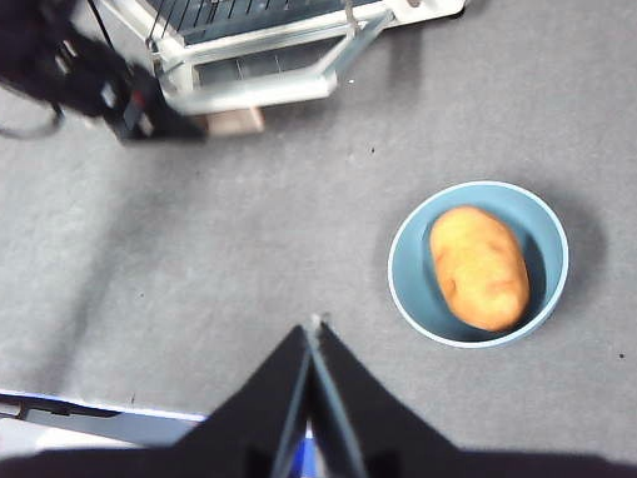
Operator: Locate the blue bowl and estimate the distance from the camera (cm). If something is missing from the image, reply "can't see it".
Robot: (404, 293), 41 cm
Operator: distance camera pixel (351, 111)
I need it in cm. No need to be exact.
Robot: 56 cm
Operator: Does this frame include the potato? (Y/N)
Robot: Y
